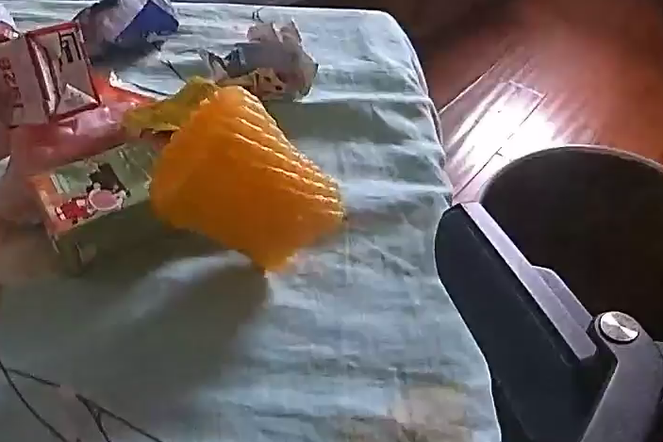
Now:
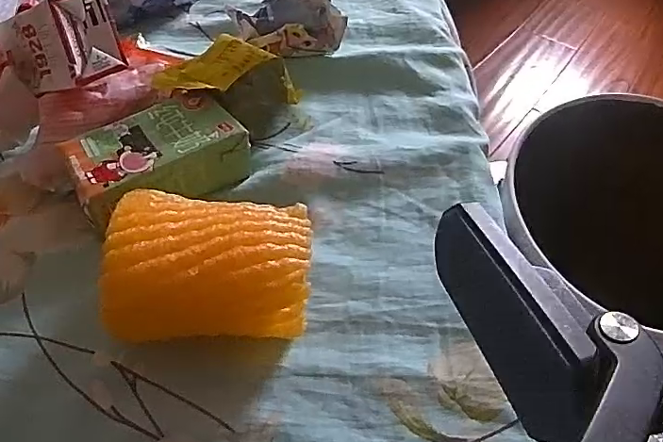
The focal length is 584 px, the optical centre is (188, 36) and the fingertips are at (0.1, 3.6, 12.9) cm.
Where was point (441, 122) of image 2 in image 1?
[407, 171]
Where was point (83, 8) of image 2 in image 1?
[59, 46]
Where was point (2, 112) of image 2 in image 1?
out of view
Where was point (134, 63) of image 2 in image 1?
[106, 101]
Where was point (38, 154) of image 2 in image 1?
[7, 185]
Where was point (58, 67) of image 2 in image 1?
[31, 102]
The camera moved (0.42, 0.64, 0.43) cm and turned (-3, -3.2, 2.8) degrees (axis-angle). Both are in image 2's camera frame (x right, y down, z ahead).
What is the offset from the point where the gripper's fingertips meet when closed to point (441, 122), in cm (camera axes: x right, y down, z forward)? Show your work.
Match in image 1: (407, 171)
Lens distortion: too large to triangulate
Estimated depth ~ 30.6 cm
Right of the camera ~ 14.3 cm
Down from the camera ~ 4.9 cm
Offset = (right, down, depth) - fingertips = (14.3, 4.9, 30.6) - (0.1, 3.6, 12.9) = (14.2, 1.3, 17.7) cm
Would closing now pinch that exact spot? no
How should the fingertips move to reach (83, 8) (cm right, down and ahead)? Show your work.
Match in image 1: (59, 46)
Lens distortion: small
Without the rotation = (59, 46) rotated by (3, 3.2, -2.8) degrees = (93, 21)
Parallax in y = 21 - 8 = 13 px
Pixels from centre = 21 - 36 = -15 px
Depth = (focal length * move down - pixels from centre * move ahead) / parallax = (584 * 0.64 - (-15) * 0.43) / 13 = (373.76 - (-6.45)) / 13 = 380.21 / 13 = 29.2 cm
Right of the camera = (x - centre x) * depth / focal length = (83 - 188) * 29.2 / 584 = -5.2 cm
Down from the camera = (y - centre y) * depth / focal length = (8 - 36) * 29.2 / 584 = -1.4 cm
Offset = (right, down, depth) - fingertips = (-5.2, -1.4, 29.2) - (0.1, 3.6, 12.9) = (-5.3, -5.0, 16.3) cm
Would closing now pinch that exact spot? no
